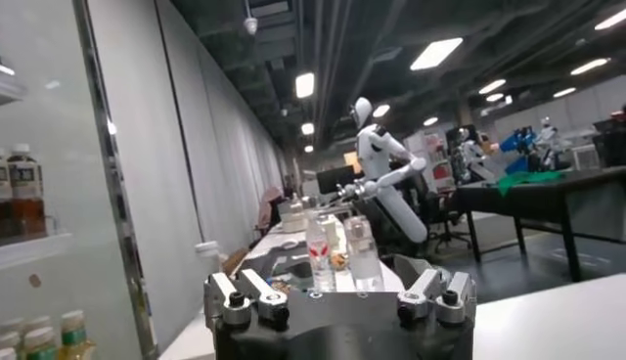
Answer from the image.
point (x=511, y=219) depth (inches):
166.1
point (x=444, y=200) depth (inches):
145.3
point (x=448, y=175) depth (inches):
205.5
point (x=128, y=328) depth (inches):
28.8
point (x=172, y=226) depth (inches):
99.2
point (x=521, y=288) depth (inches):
94.2
